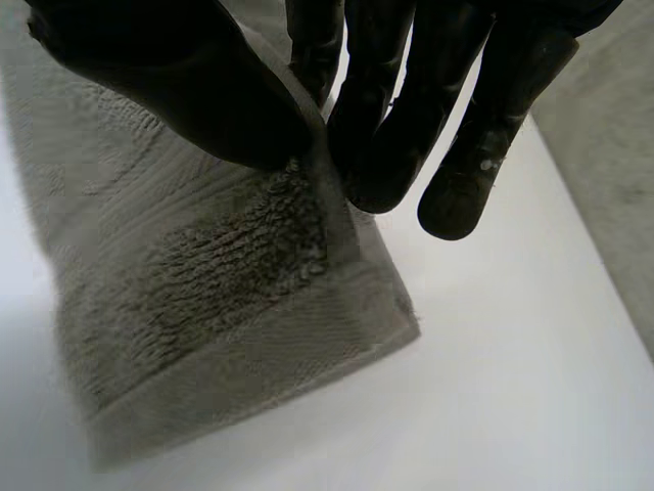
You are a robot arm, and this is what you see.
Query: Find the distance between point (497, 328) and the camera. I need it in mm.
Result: 387 millimetres
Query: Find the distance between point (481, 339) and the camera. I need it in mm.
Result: 369 millimetres
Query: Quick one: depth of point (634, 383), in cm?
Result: 50.8 centimetres
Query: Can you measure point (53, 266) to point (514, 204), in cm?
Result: 49.0 centimetres
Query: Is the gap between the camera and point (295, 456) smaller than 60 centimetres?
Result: yes
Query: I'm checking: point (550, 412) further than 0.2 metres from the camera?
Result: yes
